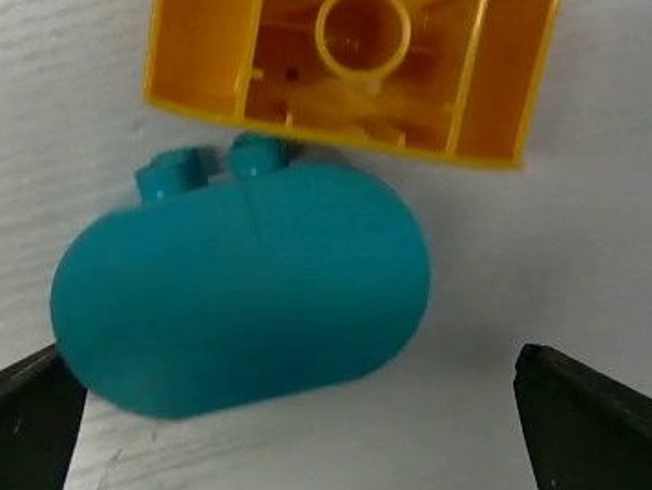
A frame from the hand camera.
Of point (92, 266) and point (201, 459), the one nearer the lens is point (92, 266).
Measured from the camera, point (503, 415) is 15.9 centimeters away.
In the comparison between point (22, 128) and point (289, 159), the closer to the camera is point (289, 159).
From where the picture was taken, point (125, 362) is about 11.7 centimeters away.
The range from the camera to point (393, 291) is 11.6 centimeters.
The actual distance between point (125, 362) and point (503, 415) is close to 8.6 centimeters.
